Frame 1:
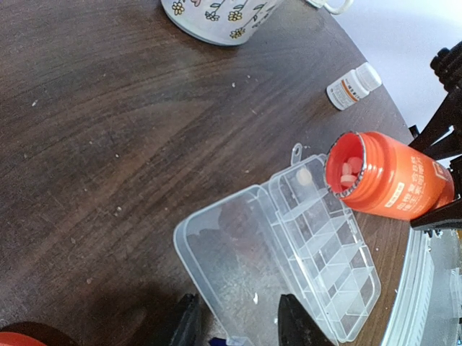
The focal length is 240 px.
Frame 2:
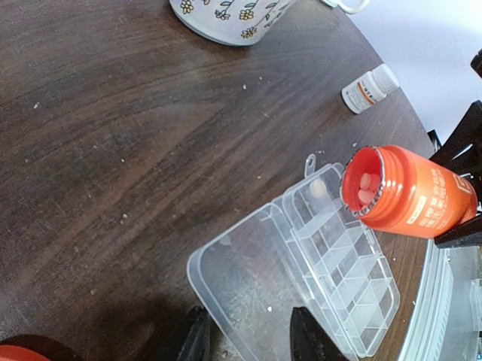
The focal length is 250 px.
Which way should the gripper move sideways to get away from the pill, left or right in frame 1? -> Left.
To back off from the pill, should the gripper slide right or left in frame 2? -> Left.
